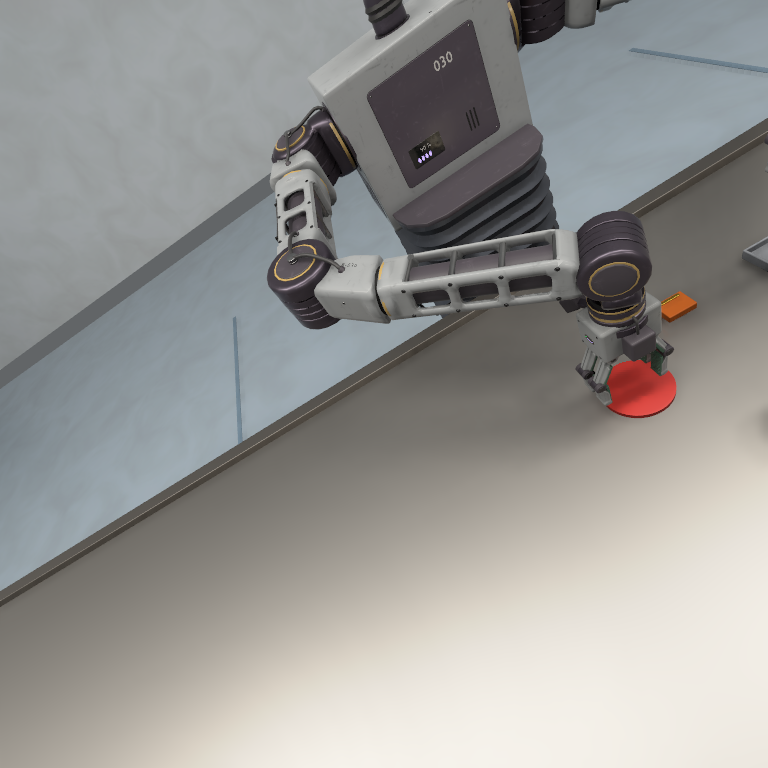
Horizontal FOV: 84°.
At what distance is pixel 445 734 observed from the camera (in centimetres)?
53.4

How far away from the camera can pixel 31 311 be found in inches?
198.96

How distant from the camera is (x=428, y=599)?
635 mm

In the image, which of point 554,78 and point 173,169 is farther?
point 173,169

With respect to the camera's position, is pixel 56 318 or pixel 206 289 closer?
pixel 206 289

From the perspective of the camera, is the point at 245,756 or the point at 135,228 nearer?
the point at 245,756

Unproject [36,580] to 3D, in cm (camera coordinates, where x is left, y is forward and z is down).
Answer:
(90.9, 110.3, 51.4)

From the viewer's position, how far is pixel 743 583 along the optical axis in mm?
484

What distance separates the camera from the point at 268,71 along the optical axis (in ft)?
13.67

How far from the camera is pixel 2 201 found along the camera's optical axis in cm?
427.0

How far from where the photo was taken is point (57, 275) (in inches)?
191.69

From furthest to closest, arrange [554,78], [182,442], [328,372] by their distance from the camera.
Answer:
[554,78], [182,442], [328,372]

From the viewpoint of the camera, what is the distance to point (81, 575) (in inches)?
41.41

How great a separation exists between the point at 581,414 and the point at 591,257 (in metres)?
0.32

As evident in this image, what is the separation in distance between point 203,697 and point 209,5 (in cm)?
509.1

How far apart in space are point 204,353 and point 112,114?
2.87m

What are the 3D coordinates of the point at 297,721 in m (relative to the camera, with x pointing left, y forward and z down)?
(0.128, 0.624, 0.500)

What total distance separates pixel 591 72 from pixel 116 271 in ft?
16.81

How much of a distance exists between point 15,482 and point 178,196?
126.78 inches

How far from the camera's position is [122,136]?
13.744 ft

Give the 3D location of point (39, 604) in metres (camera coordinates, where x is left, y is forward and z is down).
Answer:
(0.871, 1.065, 0.557)

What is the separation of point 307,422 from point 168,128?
15.303ft

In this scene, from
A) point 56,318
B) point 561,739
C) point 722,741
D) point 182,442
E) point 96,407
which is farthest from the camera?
point 56,318
